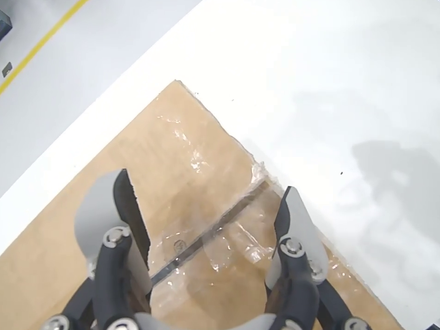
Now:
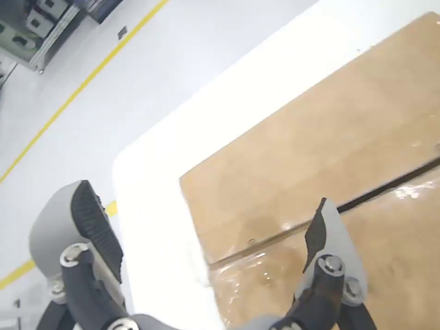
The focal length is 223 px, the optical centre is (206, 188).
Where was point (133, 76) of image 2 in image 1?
[23, 115]
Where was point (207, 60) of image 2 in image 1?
[101, 94]
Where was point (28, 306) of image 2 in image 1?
out of view
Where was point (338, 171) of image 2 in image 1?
hidden
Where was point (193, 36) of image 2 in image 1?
[84, 70]
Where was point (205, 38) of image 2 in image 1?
[96, 71]
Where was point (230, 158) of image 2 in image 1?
[15, 261]
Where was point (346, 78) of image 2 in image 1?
[106, 162]
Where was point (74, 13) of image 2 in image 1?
out of view
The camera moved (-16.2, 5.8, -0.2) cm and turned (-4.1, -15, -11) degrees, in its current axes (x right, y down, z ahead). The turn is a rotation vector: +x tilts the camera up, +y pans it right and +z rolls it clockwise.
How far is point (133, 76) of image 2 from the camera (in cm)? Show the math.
Same point in image 1: (23, 115)
Lens distortion: too large to triangulate
Estimated depth ~ 175.5 cm
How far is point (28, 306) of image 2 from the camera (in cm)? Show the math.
Same point in image 1: out of view, so can't triangulate
Estimated depth ~ 180.0 cm
